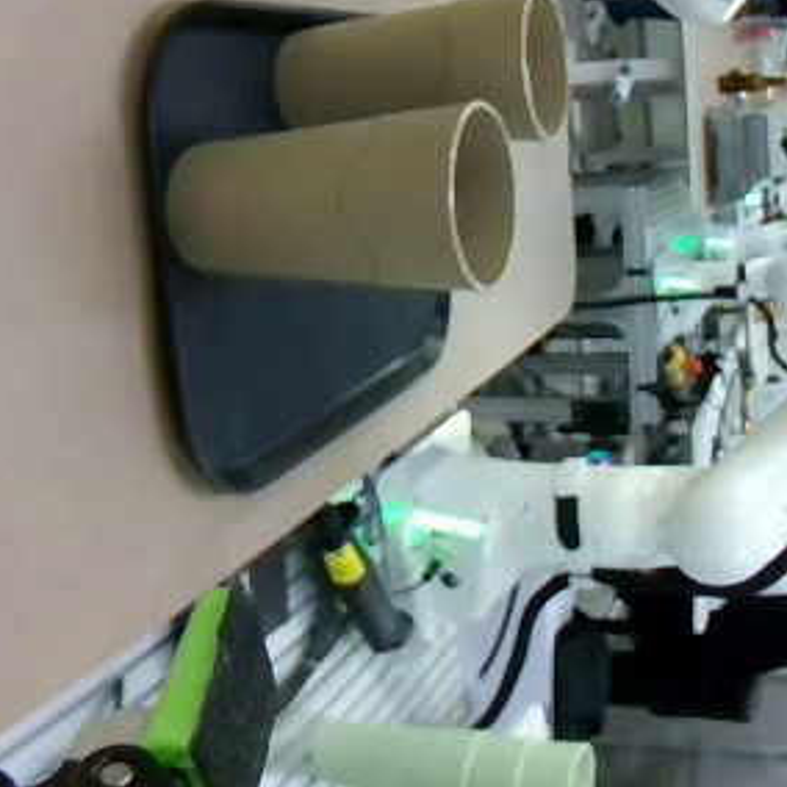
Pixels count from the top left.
What is the true length of the cup @ (403, 198), not its size in pixels? (in centimeters) Round it.
17 cm.
